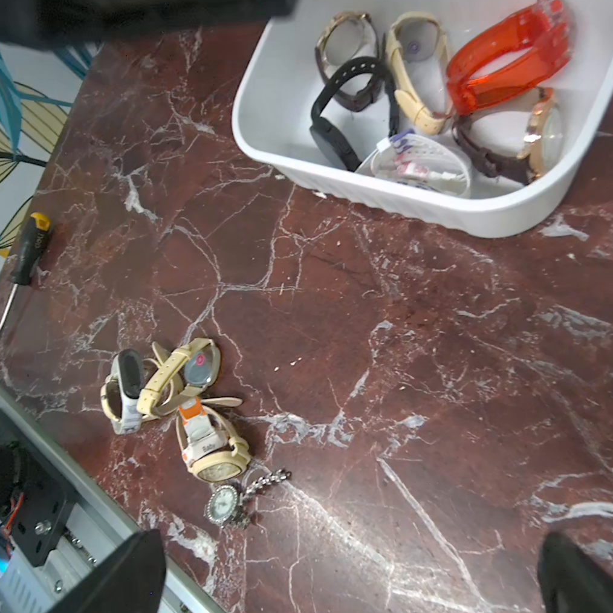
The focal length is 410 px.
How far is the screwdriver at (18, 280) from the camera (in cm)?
48.7
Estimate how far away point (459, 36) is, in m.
0.30
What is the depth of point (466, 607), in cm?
22.6
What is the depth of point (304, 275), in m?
0.33
